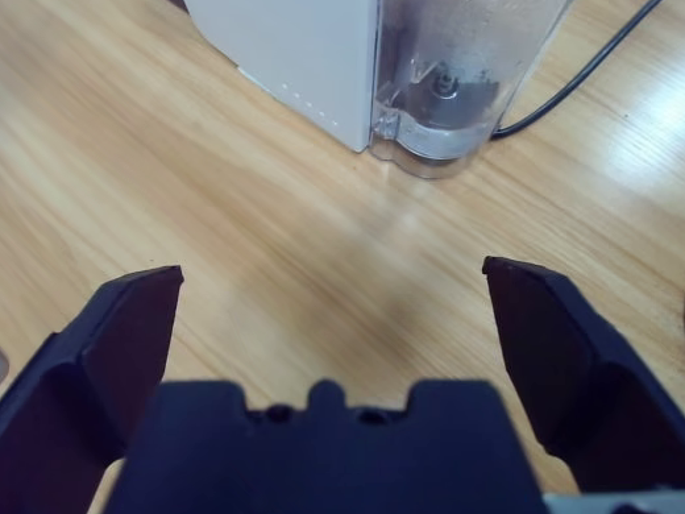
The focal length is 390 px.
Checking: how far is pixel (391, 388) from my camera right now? 24.0 centimetres, roughly.
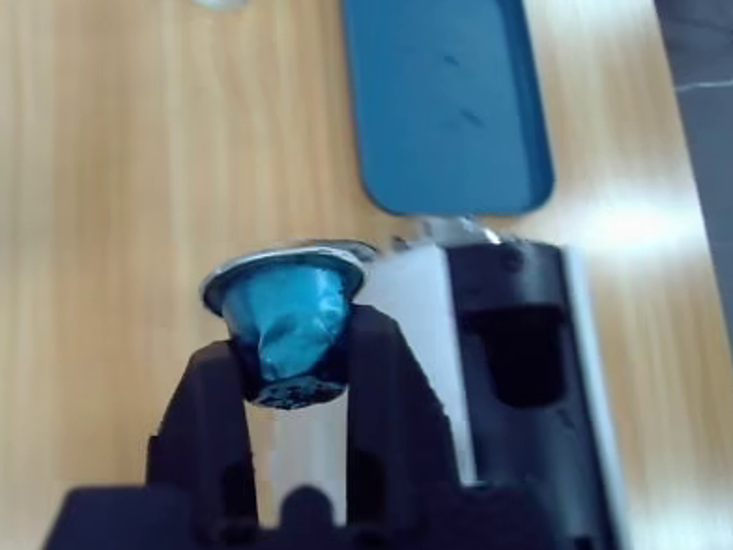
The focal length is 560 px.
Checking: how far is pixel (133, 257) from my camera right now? 37.0 centimetres, roughly.
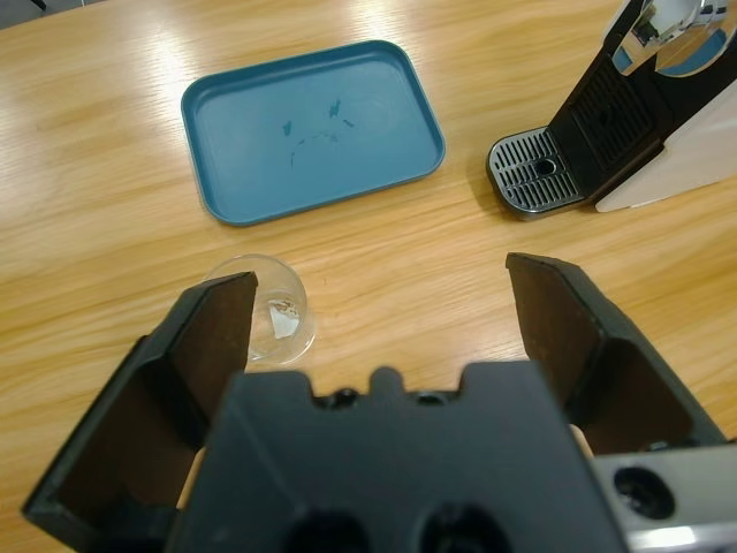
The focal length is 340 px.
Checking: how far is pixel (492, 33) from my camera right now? 39.4 centimetres, roughly.
